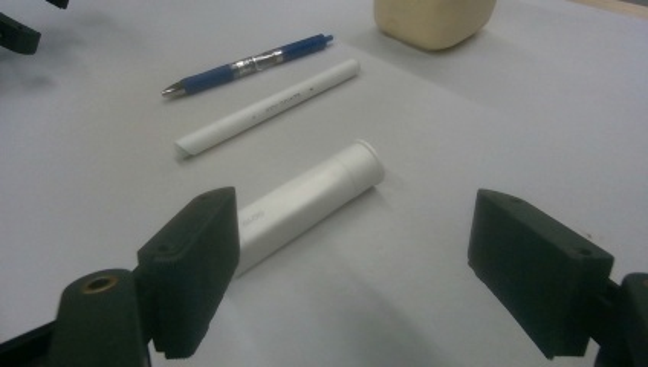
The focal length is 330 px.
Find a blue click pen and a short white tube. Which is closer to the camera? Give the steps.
Blue click pen: pixel (246, 66), depth: about 26.1 cm
Short white tube: pixel (286, 211), depth: about 15.7 cm
Comparison: 15.7 < 26.1
Closer to the camera: short white tube
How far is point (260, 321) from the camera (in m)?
0.140
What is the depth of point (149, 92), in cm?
25.6
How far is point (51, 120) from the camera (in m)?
0.238
